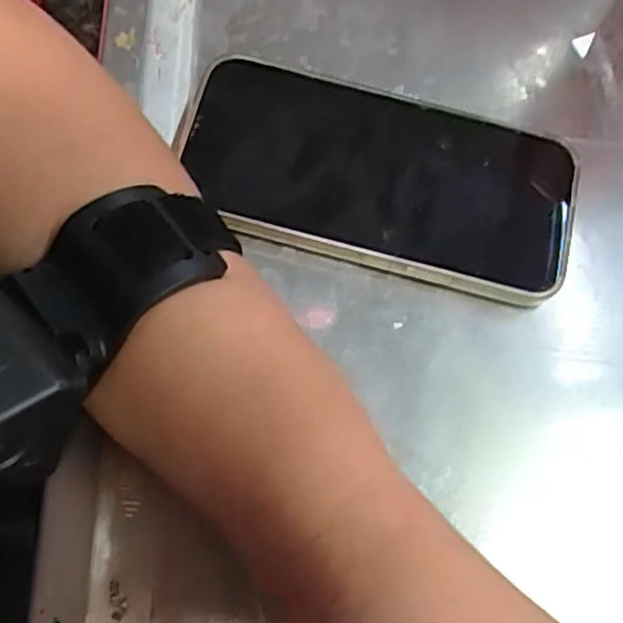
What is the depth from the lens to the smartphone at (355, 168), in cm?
26.8
